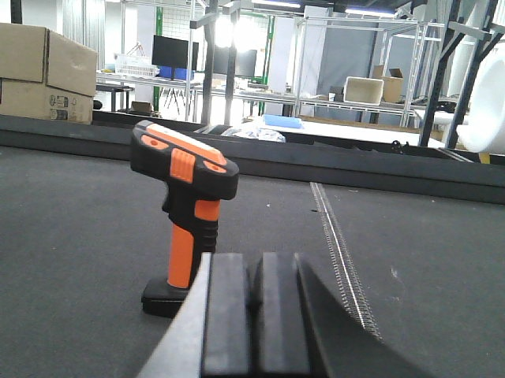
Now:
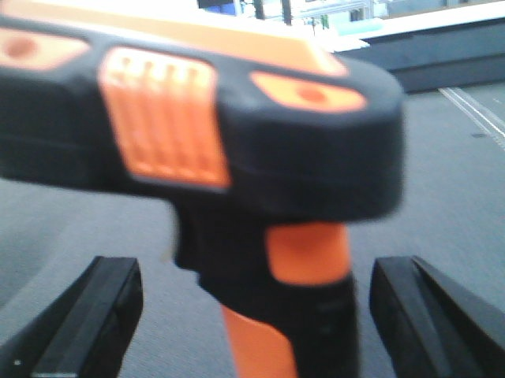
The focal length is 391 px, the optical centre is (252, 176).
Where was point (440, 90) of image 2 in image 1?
[310, 183]
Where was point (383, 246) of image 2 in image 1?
[243, 248]
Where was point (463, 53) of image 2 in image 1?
[326, 163]
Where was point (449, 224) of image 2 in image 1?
[277, 245]
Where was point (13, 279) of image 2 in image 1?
[29, 231]
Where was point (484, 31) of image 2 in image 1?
[340, 153]
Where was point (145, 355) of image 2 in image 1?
[117, 269]
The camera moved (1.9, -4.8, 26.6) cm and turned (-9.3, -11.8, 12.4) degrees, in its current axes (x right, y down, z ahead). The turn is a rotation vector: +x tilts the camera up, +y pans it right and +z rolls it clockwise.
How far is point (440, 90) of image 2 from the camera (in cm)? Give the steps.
Match in image 1: (310, 183)
Lens distortion: small
With the camera's turn undone = (310, 183) rotated by (9.3, 11.8, -12.4) degrees = (390, 95)
Shift in x = 390 - 440 = -50 px
Pixels from centre = 390 - 252 = 138 px
Depth = (focal length * move right - pixels from centre * move ahead) / shift = (391 * 1.9 - 138 * 26.6) / (-50) = (742.9 - 3670.8) / (-50) = -2927.9 / (-50) = 58.6 cm
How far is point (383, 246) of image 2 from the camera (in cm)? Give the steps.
Match in image 1: (243, 248)
Lens distortion: small
With the camera's turn undone = (243, 248) rotated by (9.3, 11.8, -12.4) degrees = (332, 176)
Shift in y = 176 - 246 = -70 px
Pixels from centre = 176 - 176 = 0 px
Depth = (focal length * move down - pixels from centre * move ahead) / shift = (391 * (-4.8) - 0 * 26.6) / (-70) = (-1876.8 - 0) / (-70) = -1876.8 / (-70) = 26.8 cm
